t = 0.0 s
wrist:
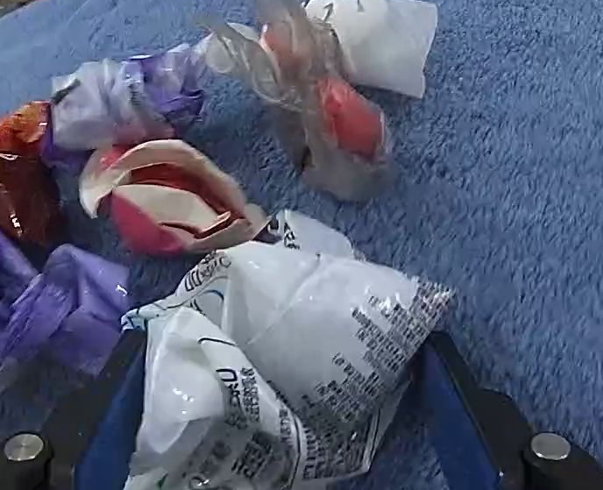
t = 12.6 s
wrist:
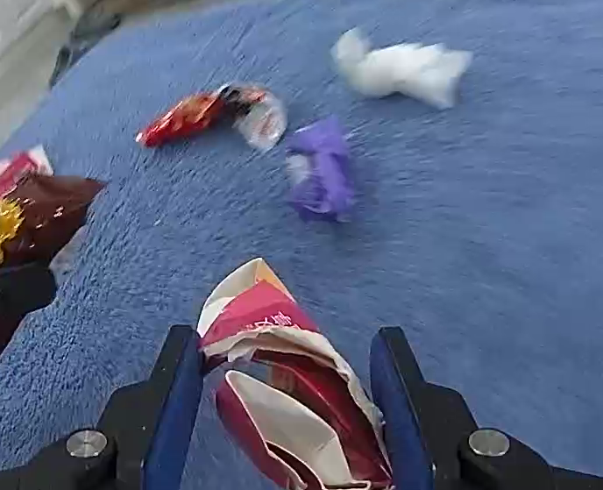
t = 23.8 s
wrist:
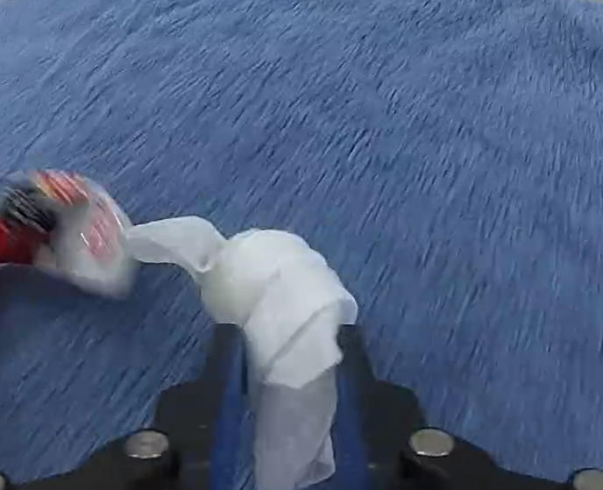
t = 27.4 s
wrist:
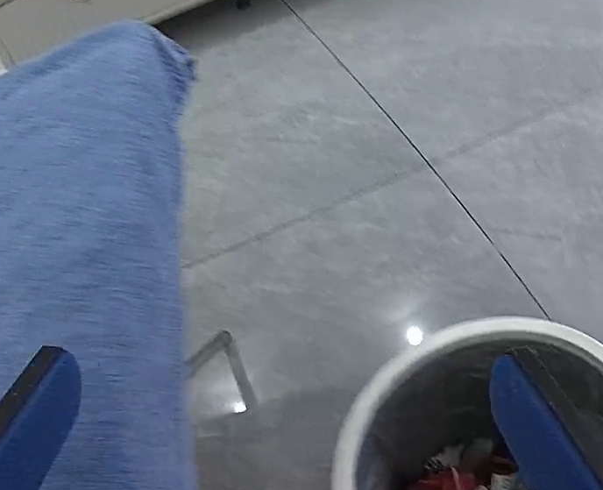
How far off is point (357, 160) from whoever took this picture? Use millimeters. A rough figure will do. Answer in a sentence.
The estimated depth of point (357, 160) from the camera is 1003 mm.
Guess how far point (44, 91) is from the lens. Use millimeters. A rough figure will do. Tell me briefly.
The range from the camera to point (44, 91) is 453 mm.
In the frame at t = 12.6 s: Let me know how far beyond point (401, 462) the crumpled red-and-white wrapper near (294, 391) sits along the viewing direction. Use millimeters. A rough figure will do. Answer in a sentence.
The crumpled red-and-white wrapper near (294, 391) sits deeper in the scene than point (401, 462), by 21 mm.
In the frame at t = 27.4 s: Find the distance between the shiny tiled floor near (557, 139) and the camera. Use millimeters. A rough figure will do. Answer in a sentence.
As far as I can tell, the shiny tiled floor near (557, 139) is 907 mm from the camera.
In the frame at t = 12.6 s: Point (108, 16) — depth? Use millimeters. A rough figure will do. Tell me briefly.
Along the camera's viewing axis, point (108, 16) is 2038 mm out.
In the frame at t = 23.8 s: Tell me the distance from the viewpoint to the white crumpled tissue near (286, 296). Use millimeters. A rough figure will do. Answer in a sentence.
Along the camera's viewing axis, the white crumpled tissue near (286, 296) is 120 mm out.
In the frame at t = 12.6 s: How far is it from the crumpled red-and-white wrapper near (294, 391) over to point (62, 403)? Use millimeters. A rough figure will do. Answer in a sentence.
Taking depth into account, the crumpled red-and-white wrapper near (294, 391) and point (62, 403) are 196 mm apart.
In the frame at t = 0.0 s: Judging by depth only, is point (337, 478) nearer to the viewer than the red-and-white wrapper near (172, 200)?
yes
